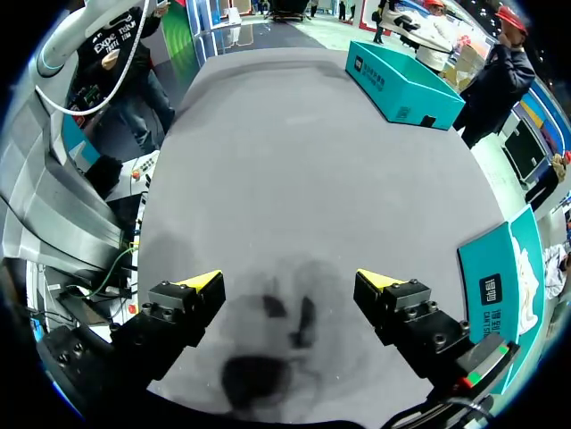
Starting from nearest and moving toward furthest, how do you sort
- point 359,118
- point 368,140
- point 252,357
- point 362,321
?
point 252,357, point 362,321, point 368,140, point 359,118

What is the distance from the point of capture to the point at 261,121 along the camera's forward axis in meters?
0.416

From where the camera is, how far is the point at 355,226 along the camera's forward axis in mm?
299

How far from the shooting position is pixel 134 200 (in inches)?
22.33

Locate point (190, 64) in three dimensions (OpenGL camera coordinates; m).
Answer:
(-1.878, 2.672, -2.486)

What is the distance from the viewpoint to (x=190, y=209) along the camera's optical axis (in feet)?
1.014

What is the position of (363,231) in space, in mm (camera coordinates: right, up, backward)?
(123, -42, -295)

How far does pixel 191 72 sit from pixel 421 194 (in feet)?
11.617

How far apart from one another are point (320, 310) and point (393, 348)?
0.482ft

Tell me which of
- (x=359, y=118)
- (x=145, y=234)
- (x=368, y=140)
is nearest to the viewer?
(x=145, y=234)

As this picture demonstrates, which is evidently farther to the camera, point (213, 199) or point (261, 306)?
point (213, 199)

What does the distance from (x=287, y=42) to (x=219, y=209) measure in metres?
4.304

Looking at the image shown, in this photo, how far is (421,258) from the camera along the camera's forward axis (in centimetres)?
27.0

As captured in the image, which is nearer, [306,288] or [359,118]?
[306,288]

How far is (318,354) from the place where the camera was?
0.677 ft

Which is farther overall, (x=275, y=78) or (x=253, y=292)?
(x=275, y=78)

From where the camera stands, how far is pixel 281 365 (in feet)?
0.649

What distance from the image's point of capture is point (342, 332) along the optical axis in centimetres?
22.2

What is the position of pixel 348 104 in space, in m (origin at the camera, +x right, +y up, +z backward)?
(0.168, 0.289, -0.466)

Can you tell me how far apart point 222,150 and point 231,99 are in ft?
0.707

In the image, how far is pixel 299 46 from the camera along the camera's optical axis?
2.780m

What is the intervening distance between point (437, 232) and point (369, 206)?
165 millimetres

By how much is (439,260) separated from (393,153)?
0.845ft
